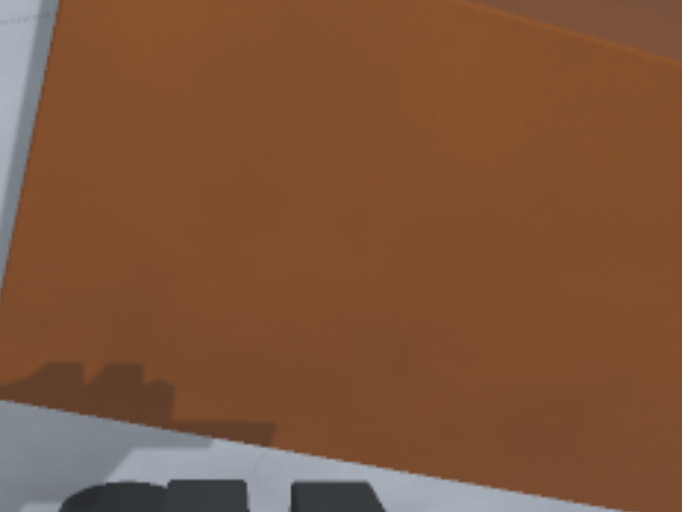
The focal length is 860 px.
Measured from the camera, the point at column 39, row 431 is 32.0 centimeters away.
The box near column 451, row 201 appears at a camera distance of 20.6 centimeters.
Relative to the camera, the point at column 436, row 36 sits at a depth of 17.5 centimeters.
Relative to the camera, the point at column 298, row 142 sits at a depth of 18.8 centimeters.
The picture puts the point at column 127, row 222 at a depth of 19.8 centimeters.
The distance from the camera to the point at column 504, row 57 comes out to 18.0 centimeters.
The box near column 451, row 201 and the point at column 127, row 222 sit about 7.6 centimeters from each other.
